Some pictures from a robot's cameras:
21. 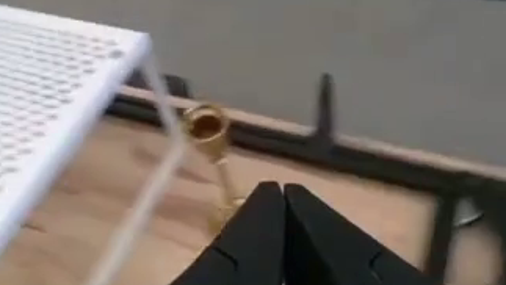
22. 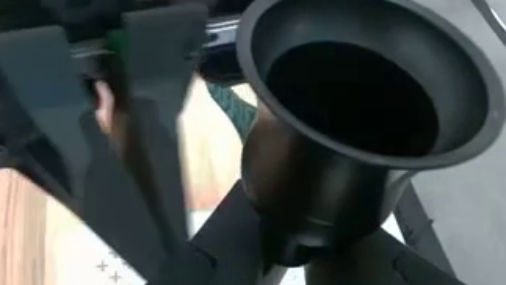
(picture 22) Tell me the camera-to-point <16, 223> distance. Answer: 48.7 centimeters
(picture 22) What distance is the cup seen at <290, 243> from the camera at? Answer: 8.3 centimeters
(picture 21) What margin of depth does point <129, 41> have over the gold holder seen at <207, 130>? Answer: 5.4 centimeters
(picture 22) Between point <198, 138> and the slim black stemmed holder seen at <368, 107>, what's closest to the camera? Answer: the slim black stemmed holder seen at <368, 107>
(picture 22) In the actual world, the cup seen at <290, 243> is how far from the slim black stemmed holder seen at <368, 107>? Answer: 2.8 centimeters
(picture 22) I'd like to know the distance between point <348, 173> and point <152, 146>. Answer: 7.5 centimeters
